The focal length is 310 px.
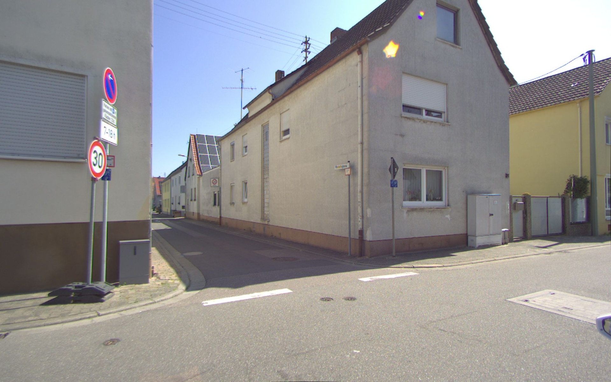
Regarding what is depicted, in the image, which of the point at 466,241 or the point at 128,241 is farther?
the point at 466,241

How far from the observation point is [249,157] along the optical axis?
17.3m

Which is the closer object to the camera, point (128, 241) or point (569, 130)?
point (128, 241)

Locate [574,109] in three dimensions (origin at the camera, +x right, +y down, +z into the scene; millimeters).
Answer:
(13699, -4147, 16113)

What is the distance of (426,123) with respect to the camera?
1011 cm

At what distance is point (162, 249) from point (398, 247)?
764 cm

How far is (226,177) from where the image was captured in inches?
848

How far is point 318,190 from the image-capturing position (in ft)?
36.4

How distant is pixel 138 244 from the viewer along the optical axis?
587 cm

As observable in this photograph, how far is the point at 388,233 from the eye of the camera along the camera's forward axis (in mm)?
9217

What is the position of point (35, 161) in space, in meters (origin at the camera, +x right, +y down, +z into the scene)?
(-4.60, -0.51, 5.29)

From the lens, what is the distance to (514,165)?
1871 cm

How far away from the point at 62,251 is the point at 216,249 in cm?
537

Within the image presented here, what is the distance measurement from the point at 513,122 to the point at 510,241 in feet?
35.1

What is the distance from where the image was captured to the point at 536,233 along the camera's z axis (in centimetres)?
1352

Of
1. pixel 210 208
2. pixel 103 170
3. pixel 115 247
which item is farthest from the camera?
pixel 210 208

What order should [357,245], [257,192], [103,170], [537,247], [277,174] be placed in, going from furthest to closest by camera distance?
1. [257,192]
2. [277,174]
3. [537,247]
4. [357,245]
5. [103,170]

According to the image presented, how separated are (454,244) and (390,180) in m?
3.83

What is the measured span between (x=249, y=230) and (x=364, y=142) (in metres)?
9.65

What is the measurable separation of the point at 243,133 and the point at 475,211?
42.6ft

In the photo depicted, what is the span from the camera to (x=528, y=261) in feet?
25.8

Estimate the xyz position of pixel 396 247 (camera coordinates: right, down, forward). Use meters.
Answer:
(2.66, 1.55, 9.41)

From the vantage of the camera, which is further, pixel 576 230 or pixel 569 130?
pixel 569 130
